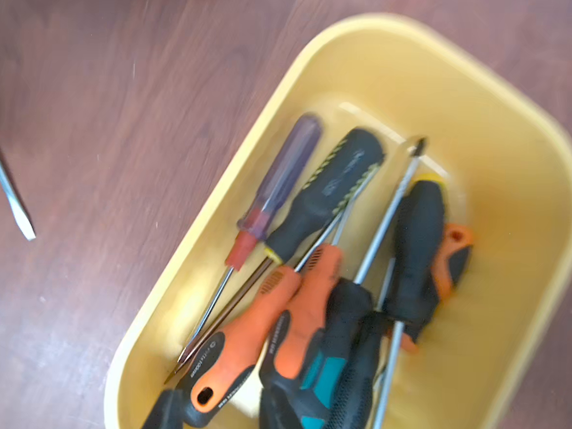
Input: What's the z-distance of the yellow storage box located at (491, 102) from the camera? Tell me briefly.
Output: Close to 19.9 cm.
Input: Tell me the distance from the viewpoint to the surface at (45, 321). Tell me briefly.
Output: I'd estimate 17.9 cm.
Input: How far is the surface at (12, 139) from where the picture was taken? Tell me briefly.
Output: Looks like 18.2 cm.
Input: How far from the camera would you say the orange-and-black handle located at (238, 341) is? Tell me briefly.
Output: Close to 18.4 cm.
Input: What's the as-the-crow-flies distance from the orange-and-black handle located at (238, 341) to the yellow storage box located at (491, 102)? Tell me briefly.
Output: They're about 18.2 cm apart.
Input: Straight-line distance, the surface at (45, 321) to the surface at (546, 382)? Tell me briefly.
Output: ~33.9 cm
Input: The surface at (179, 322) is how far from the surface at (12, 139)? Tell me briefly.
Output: About 15.4 cm, straight-line.
